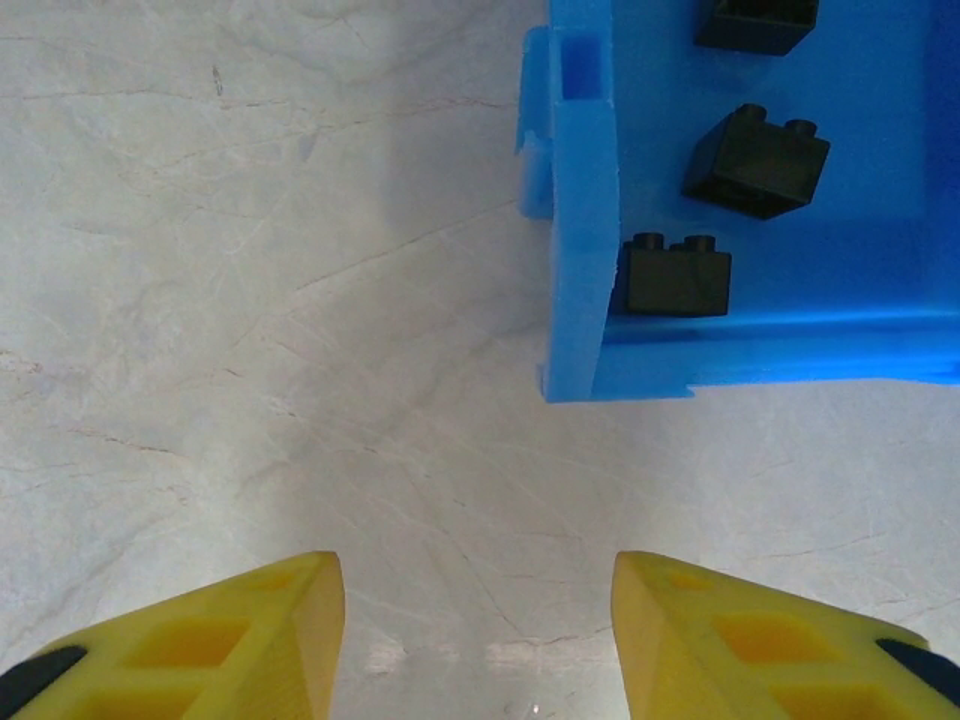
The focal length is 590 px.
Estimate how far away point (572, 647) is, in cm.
22.2
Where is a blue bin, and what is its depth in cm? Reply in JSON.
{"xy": [845, 293], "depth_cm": 20.6}
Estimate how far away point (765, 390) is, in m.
0.21
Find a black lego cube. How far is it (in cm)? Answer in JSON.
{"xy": [758, 168], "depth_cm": 17.6}
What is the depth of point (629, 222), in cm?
20.9
